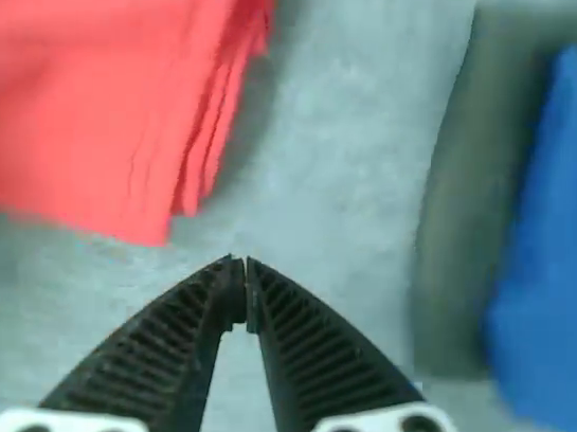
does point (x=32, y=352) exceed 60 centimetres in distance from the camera no
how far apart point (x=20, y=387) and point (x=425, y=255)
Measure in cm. around 22 centimetres
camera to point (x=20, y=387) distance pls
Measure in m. around 0.25 metres
